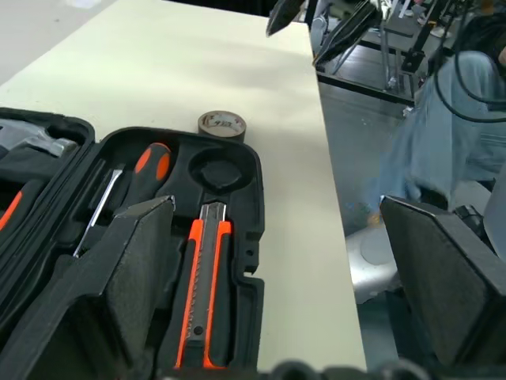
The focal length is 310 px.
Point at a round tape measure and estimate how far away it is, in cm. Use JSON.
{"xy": [224, 124], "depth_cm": 34.6}
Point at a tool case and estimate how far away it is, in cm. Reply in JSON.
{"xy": [127, 306], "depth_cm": 6.6}
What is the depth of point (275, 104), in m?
0.407
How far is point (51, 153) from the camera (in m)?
0.255
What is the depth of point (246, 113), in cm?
38.2
